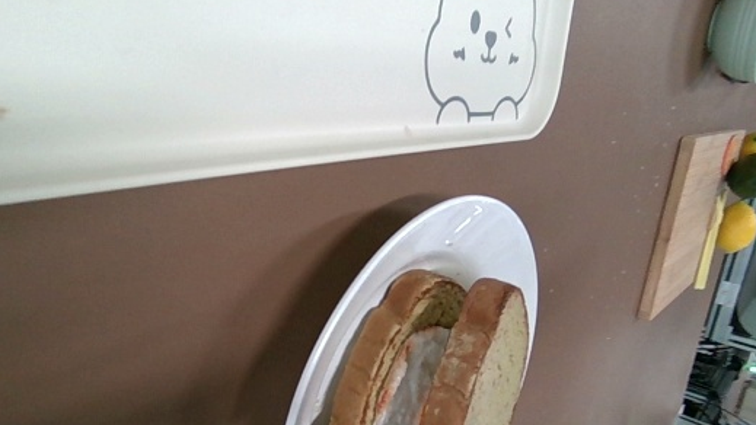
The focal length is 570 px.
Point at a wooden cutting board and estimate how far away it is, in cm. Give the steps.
Location: (705, 156)
Opposite edges: (651, 319), (714, 133)
Size in pixels = √((714 - 651)² + (319 - 133)²) = 196 px
Real size ≈ 25.0 cm
Distance from the camera = focal length · real size / size in pixels = 570 · 25.0 / 196 = 72.7 cm
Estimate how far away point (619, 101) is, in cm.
46.8
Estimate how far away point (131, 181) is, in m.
0.166
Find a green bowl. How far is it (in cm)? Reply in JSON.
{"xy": [747, 24], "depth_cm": 58.6}
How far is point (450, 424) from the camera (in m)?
0.238
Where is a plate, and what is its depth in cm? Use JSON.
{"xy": [466, 239], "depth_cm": 29.5}
